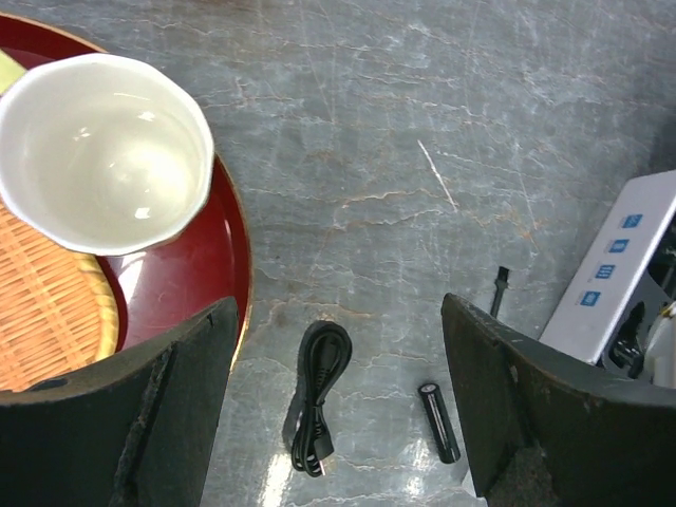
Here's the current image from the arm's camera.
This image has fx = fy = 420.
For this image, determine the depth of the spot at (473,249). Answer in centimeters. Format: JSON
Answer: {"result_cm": 36.4}
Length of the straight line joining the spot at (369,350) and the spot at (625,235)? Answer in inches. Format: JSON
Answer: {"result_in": 10.3}
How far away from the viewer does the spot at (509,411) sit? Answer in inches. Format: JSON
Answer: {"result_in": 3.5}
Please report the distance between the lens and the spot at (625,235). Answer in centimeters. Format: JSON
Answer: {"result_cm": 37.9}
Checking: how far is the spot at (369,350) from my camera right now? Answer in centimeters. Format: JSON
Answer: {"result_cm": 33.3}
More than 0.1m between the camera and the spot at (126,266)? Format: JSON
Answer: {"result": true}
